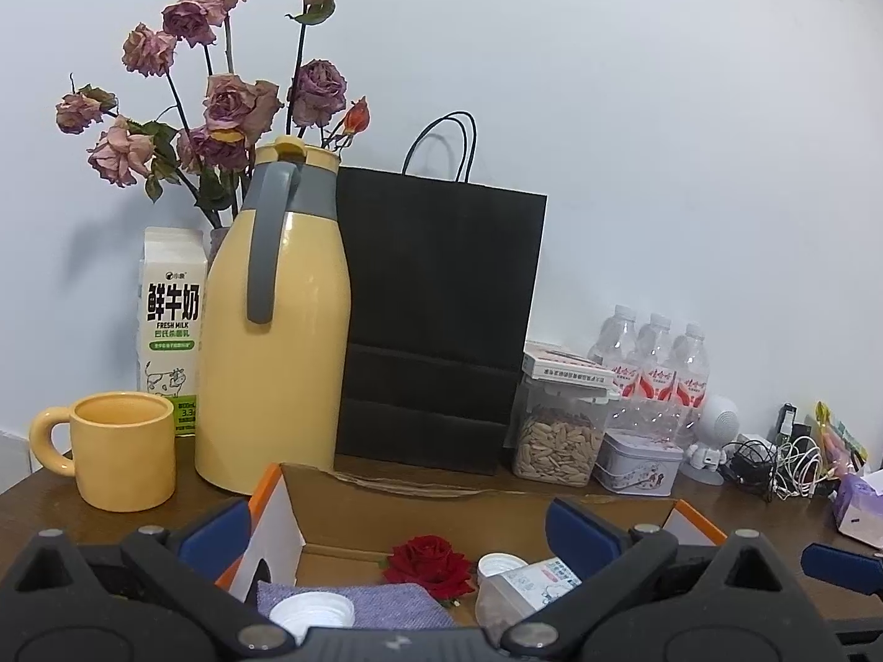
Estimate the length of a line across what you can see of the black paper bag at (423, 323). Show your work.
Real span ≈ 32.8 cm
Endpoints: (404, 465), (443, 180)
Span in the image = √((443 − 404)² + (465 − 180)²) = 288 px
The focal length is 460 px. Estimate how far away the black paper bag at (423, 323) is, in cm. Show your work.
Depth = focal length × real span / span in the image = 460 × 32.8 / 288 = 52.4 cm
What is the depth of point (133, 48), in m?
0.349
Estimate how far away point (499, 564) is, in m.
0.309
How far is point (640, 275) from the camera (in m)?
0.591
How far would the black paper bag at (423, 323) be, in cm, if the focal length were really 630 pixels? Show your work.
Depth = focal length × real span / span in the image = 630 × 32.8 / 288 = 71.8 cm
